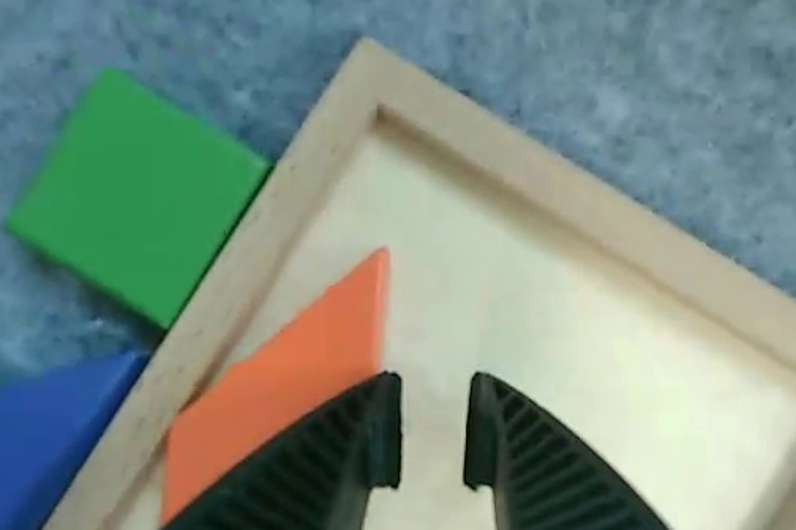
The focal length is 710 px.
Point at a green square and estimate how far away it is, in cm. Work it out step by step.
Position in the image: (141, 190)
Opposite edges: (56, 146), (220, 246)
Apparent span = sqrt((220 - 56)**2 + (246 - 146)**2) = 192 px
Real span ~ 3.4 cm
Distance = focal length * real span / apparent span = 710 * 3.4 / 192 = 12.6 cm
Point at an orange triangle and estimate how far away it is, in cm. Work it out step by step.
Position in the image: (327, 350)
Opposite edges: (165, 480), (384, 305)
Apparent span = sqrt((384 - 165)**2 + (480 - 305)**2) = 280 px
Real span ~ 4.9 cm
Distance = focal length * real span / apparent span = 710 * 4.9 / 280 = 12.4 cm
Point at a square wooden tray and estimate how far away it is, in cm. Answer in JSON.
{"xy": [755, 425], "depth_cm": 13.3}
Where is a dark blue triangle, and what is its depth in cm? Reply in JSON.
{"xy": [5, 448], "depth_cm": 12.2}
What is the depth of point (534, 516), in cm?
9.0
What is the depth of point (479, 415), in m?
0.12
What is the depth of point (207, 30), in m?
0.14
